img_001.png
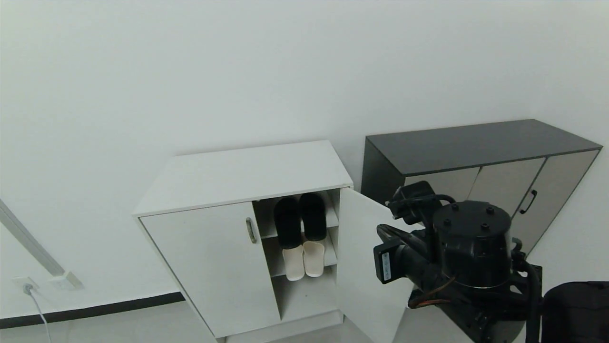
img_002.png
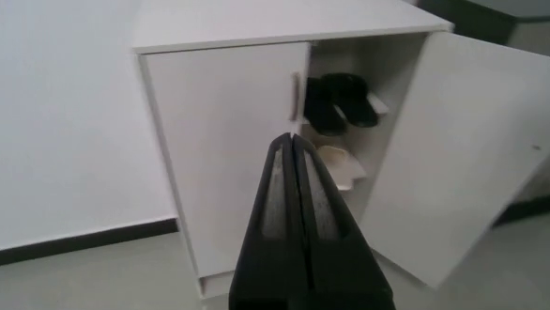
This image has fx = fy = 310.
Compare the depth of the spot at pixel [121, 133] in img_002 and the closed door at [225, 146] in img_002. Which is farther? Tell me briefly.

The spot at pixel [121, 133] in img_002.

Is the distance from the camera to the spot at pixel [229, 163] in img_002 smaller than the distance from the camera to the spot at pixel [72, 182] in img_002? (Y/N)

Y

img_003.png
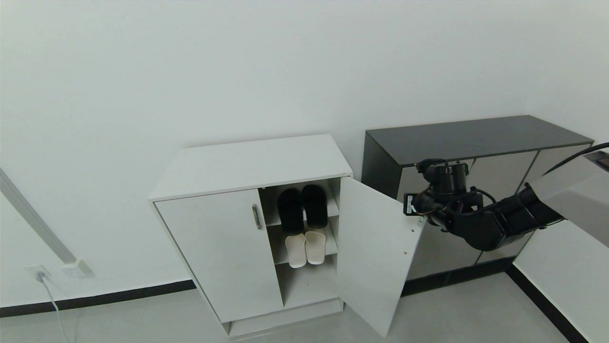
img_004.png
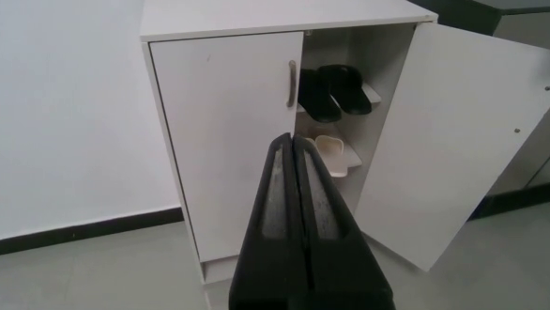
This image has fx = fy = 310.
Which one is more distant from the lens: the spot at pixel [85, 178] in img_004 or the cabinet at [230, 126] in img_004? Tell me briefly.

I'd go with the spot at pixel [85, 178] in img_004.

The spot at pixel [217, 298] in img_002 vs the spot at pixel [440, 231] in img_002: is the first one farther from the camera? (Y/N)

Y

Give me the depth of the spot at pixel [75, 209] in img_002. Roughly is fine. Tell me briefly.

Roughly 93 centimetres.

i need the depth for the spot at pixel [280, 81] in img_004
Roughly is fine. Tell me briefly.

56 centimetres.

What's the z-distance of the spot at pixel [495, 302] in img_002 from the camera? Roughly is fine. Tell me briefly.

Looks like 105 centimetres.

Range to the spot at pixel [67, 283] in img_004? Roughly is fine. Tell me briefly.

About 96 centimetres from the camera.

